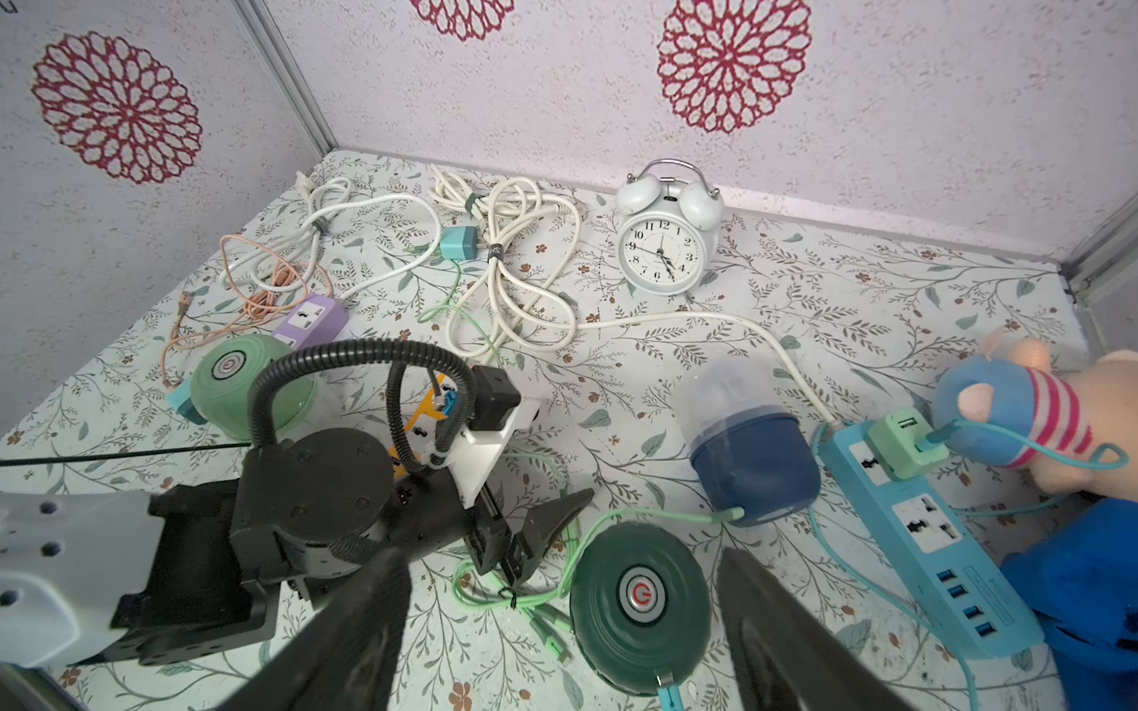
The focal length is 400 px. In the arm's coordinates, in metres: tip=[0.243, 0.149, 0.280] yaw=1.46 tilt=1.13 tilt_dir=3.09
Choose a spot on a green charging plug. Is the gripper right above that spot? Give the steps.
Green charging plug: pixel (895, 435)
Where the gripper would land: (603, 636)
Gap right in the image ≈ 0.229 m
Gap up in the image ≈ 0.122 m
Image right, in the arm's axes = (cos(yaw), sin(yaw)) = (cos(1.46), sin(1.46)) = (0.111, 0.994)
Image up, in the arm's axes = (-sin(yaw), cos(yaw)) = (-0.994, 0.111)
Move = gap right · image right + gap up · image up = 0.229 · (0.111, 0.994) + 0.122 · (-0.994, 0.111) = (-0.096, 0.241) m
New position = tip + move = (0.243, 0.149) + (-0.096, 0.241) = (0.147, 0.390) m
Length of the move = √((-0.096)² + 0.241²) = 0.259 m
Lined up (within 0.02 m)? 0.259 ≥ 0.02, so no
